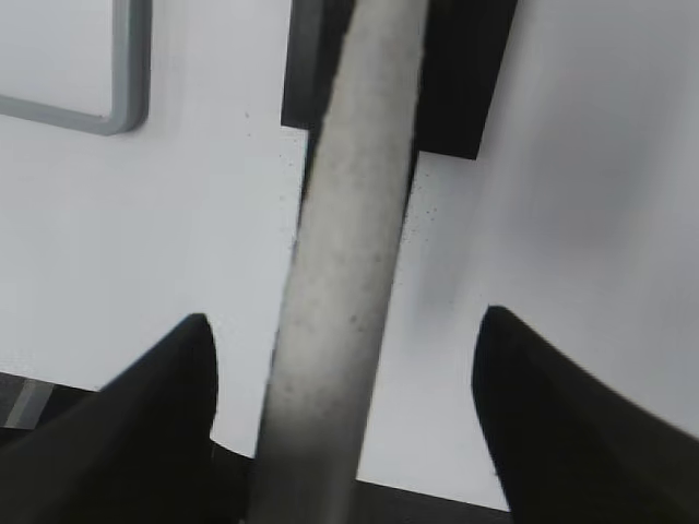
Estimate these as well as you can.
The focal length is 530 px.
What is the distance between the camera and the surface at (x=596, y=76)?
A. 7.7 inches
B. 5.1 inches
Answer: A.
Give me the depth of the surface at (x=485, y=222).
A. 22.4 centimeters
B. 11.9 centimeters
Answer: A.
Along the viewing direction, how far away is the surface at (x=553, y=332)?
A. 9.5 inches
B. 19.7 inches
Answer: A.
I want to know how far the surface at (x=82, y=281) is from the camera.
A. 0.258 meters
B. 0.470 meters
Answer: A.
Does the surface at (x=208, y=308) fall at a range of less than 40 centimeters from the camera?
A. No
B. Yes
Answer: B.
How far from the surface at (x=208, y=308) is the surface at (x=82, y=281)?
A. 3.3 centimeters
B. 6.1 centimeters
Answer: B.
